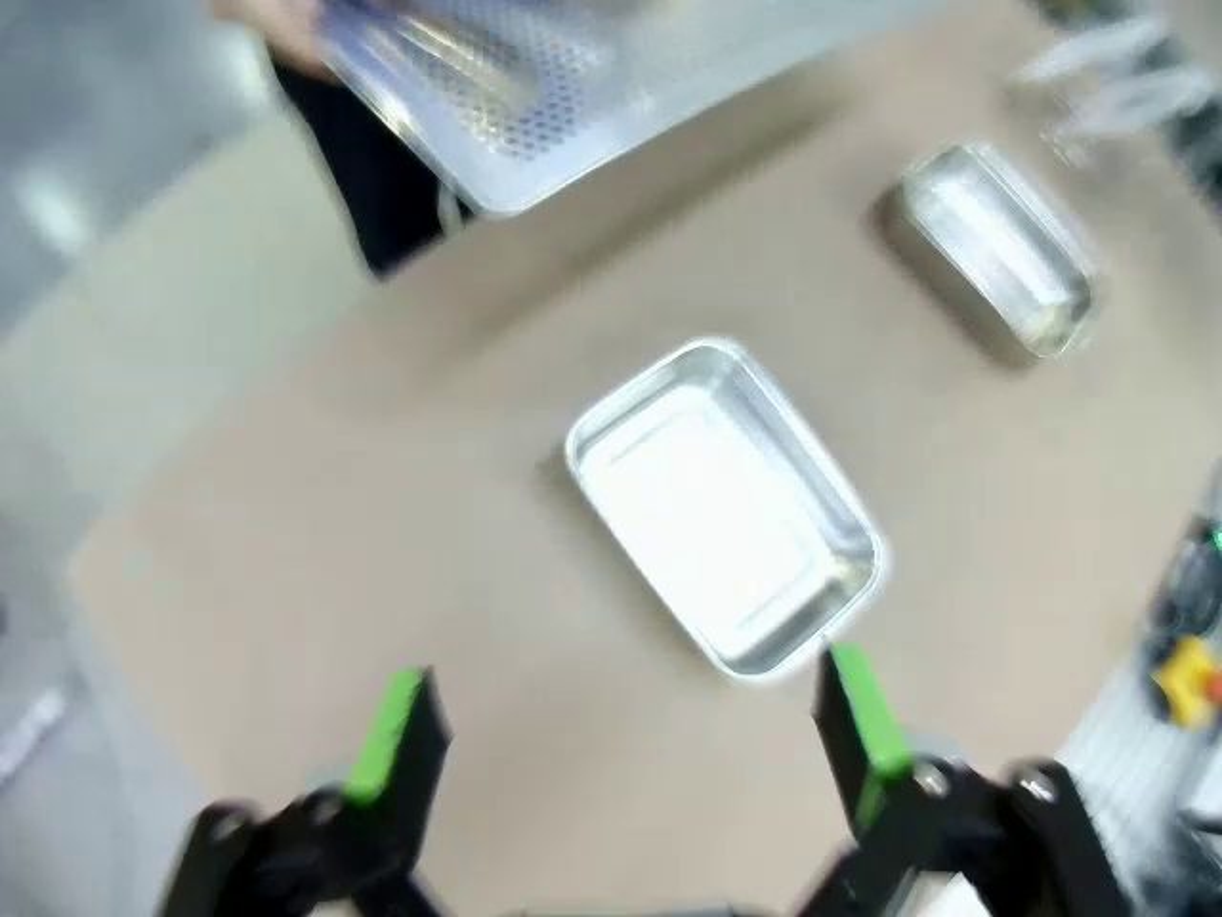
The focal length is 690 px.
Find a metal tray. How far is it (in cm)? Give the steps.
Pixel: (718, 491)
Opposite edges: (644, 575), (819, 443)
Span in the image = sqrt((819 - 644)^2 + (575 - 443)^2) = 219 px
Real span ≈ 13.5 cm
Distance = focal length * real span / span in the image = 690 * 13.5 / 219 = 42.5 cm
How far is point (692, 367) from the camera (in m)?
0.44
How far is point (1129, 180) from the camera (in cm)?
60.4
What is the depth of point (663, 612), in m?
0.43
